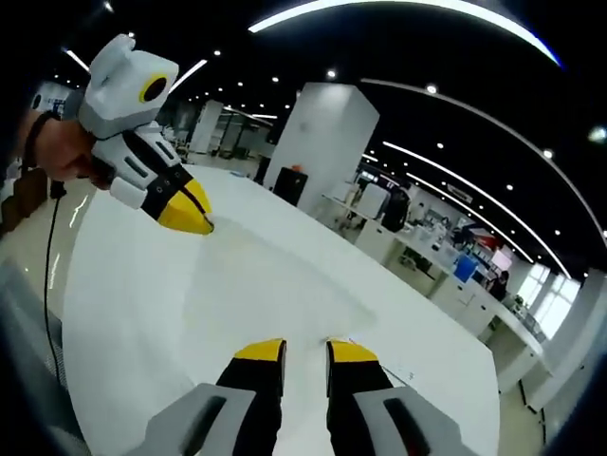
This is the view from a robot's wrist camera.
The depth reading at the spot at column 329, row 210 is 2.89 m.
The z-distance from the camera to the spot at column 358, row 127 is 2.45 m.
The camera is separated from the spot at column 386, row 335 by 0.48 m.
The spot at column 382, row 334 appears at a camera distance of 0.48 m.
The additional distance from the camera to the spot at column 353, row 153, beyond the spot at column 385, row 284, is 1.86 m.
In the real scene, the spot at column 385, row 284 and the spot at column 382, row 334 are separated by 0.35 m, point to point.
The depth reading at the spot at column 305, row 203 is 2.67 m.
